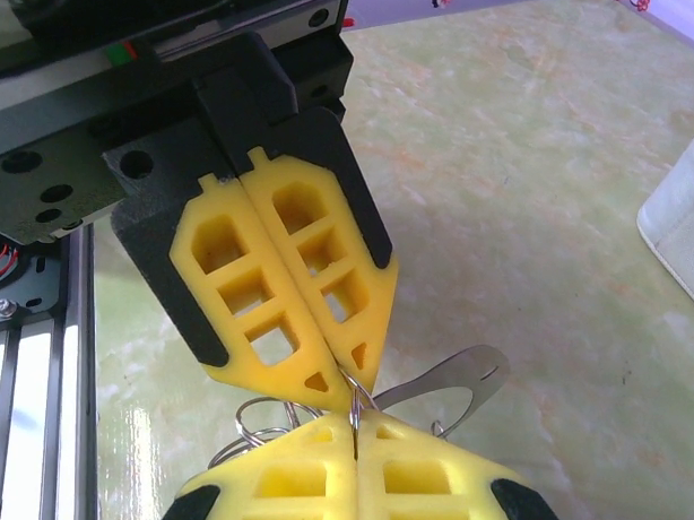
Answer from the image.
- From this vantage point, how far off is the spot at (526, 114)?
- Maybe 18.1 in.
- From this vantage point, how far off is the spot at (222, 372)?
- Maybe 3.6 in.
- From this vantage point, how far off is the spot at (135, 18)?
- Maybe 3.6 in.
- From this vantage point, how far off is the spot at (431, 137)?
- Maybe 17.2 in.
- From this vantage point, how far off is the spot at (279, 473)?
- Maybe 2.8 in.
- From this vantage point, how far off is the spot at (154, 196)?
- Maybe 3.4 in.
